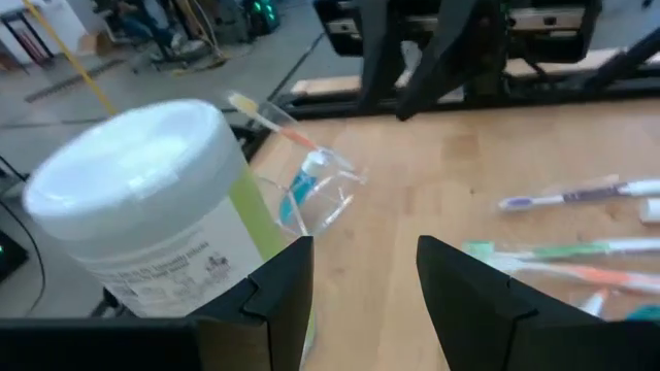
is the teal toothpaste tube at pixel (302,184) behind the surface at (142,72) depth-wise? no
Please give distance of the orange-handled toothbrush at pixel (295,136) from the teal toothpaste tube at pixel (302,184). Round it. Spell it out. eight centimetres
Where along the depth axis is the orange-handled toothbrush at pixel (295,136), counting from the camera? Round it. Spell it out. forty-three centimetres
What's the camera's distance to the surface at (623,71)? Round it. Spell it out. forty-four centimetres
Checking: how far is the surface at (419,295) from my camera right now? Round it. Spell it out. thirty-one centimetres
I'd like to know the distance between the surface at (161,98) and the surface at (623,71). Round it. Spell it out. three hundred eighty-seven centimetres
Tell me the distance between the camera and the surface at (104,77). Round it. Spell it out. four hundred sixty-two centimetres
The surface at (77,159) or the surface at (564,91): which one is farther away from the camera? the surface at (564,91)
